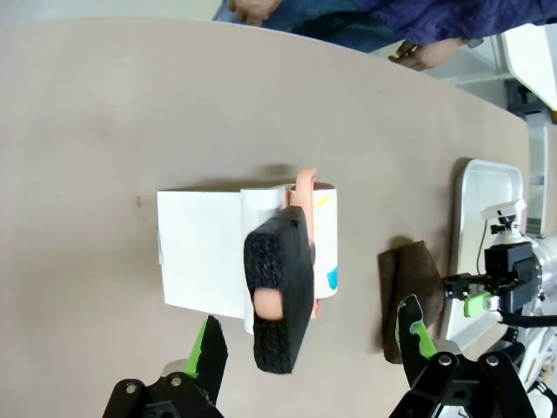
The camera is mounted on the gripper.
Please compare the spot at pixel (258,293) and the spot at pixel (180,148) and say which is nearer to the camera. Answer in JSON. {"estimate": "spot at pixel (258,293)"}
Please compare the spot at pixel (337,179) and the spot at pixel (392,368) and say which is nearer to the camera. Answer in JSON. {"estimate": "spot at pixel (337,179)"}
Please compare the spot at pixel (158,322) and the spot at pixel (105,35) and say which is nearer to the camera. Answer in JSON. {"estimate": "spot at pixel (105,35)"}
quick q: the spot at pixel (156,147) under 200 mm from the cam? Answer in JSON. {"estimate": false}
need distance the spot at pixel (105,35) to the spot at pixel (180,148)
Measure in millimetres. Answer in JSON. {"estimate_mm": 124}
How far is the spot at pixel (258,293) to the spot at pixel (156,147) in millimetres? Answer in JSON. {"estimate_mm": 166}
